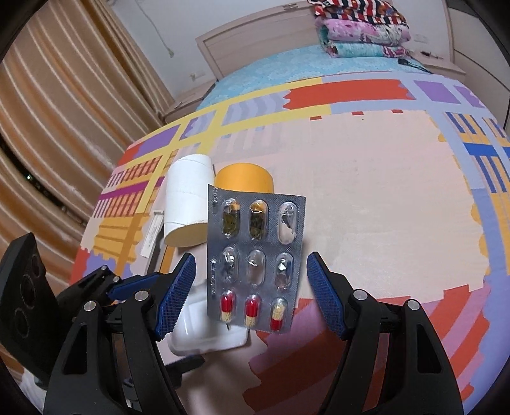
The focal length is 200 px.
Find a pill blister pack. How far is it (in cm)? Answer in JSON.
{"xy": [254, 231], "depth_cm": 11.2}
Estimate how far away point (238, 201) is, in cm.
11.3
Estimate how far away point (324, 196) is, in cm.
14.8
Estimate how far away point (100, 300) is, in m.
0.114
